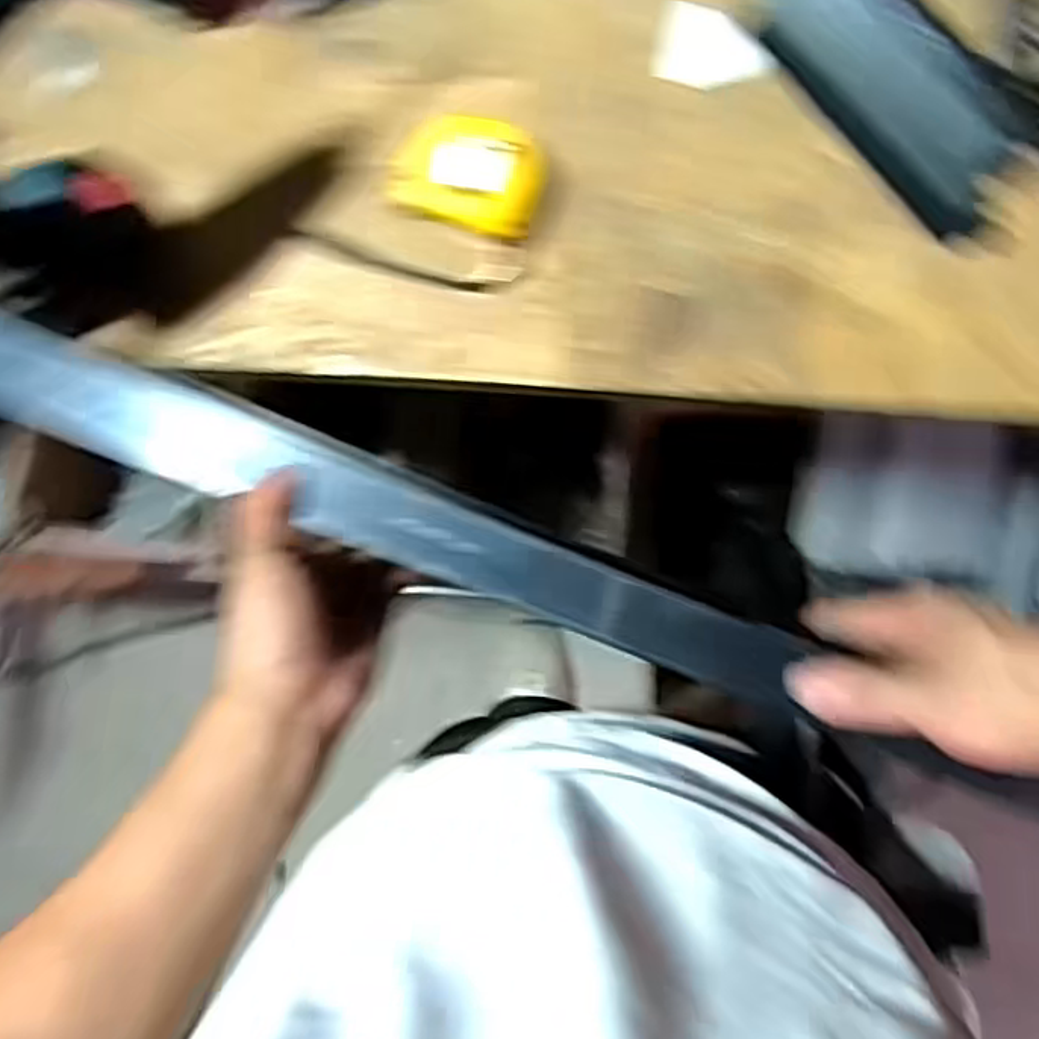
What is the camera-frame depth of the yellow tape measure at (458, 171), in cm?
56.2
